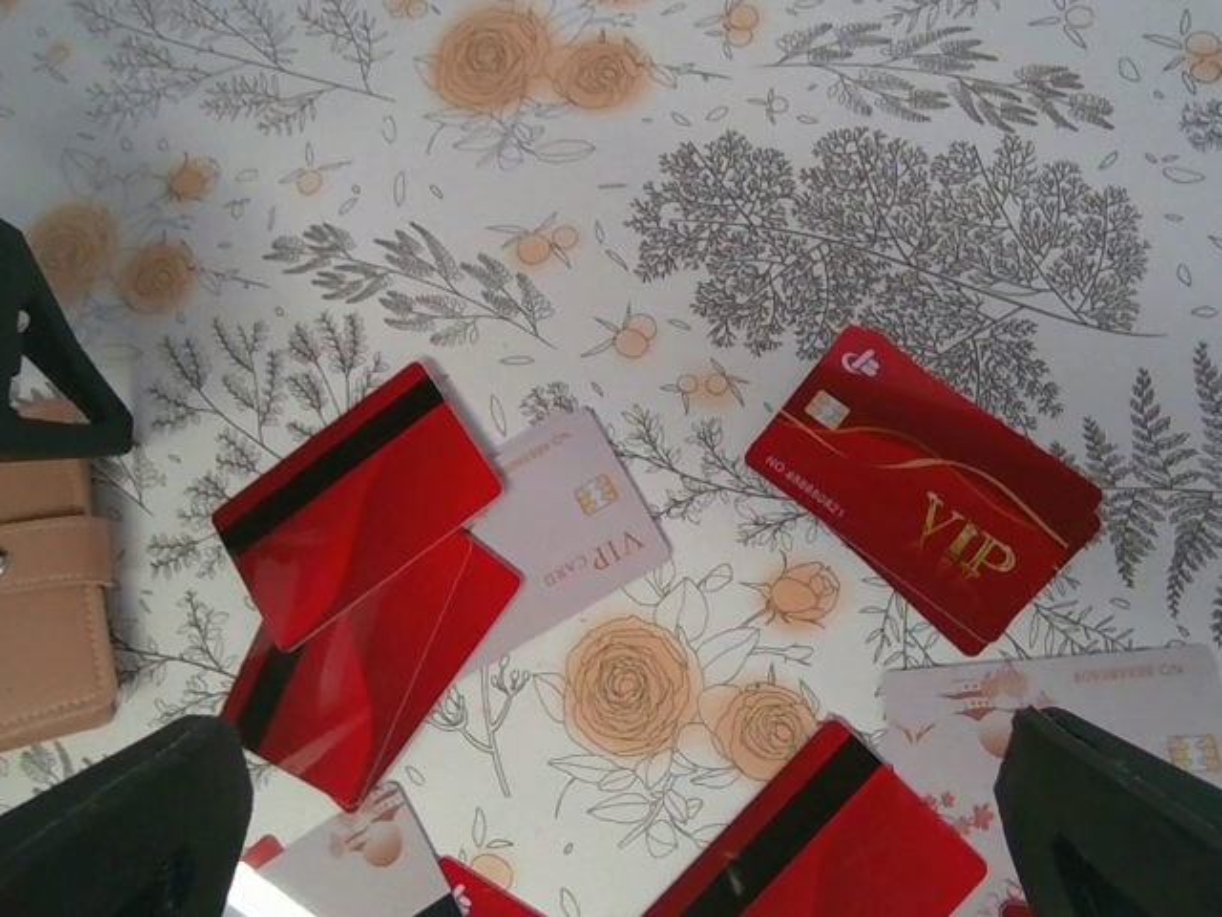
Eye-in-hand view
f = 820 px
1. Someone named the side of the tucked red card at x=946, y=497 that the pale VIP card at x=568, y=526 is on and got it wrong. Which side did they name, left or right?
right
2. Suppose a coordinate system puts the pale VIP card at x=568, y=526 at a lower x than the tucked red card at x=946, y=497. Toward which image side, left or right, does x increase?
right
